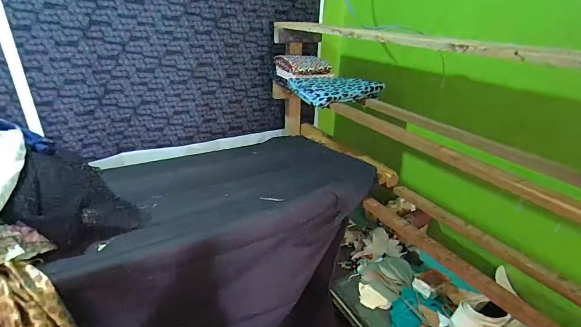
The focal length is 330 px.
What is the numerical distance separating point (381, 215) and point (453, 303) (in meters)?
0.314

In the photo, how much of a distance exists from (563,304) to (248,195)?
85.5cm

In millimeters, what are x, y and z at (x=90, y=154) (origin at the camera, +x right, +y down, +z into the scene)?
(-691, -32, 1154)

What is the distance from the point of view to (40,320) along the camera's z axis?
2.048ft

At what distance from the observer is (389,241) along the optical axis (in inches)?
45.68

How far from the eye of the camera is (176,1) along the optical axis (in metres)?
1.112

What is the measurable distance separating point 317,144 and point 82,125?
815 millimetres

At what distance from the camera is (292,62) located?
1.188 m

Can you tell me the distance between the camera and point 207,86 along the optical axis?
1.272 meters

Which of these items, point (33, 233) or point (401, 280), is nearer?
point (33, 233)

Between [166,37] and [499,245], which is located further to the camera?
[166,37]

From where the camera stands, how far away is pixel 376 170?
1085mm

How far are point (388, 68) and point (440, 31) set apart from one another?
0.815 feet

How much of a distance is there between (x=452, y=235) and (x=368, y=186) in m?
0.397

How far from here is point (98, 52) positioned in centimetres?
106.5

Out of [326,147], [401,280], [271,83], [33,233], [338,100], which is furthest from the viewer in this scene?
[271,83]

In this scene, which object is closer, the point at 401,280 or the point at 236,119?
the point at 401,280

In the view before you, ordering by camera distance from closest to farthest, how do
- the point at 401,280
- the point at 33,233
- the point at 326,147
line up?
the point at 33,233 < the point at 401,280 < the point at 326,147

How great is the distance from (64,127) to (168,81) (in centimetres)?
36.3

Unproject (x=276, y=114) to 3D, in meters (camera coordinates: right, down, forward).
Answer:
(-0.059, -0.213, 1.442)

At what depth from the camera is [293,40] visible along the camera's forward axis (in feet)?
4.270

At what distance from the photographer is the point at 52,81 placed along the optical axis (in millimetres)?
1021

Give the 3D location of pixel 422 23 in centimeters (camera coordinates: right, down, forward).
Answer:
(46.9, -49.6, 118.8)
